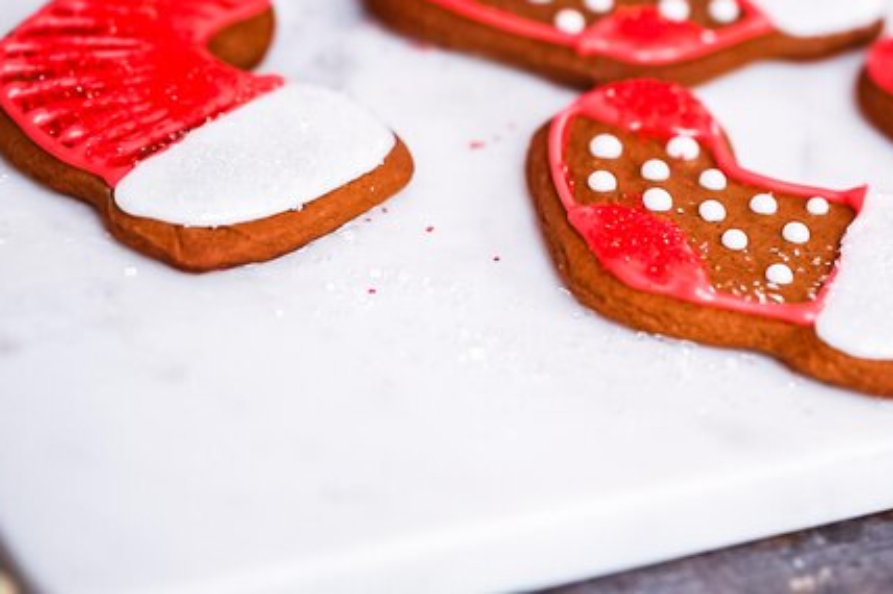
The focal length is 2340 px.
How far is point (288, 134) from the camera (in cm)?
38.6
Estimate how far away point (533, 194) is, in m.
0.393
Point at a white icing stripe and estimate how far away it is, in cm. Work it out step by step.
Location: (257, 161)
Edges: (115, 203), (384, 126)
Span in the image = sqrt((384 - 115)**2 + (203 - 126)**2) = 280 px
Physical span ~ 4.6 cm
Distance = focal length * physical span / span in the image = 2340 * 4.6 / 280 = 38.4 cm
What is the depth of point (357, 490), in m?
0.347
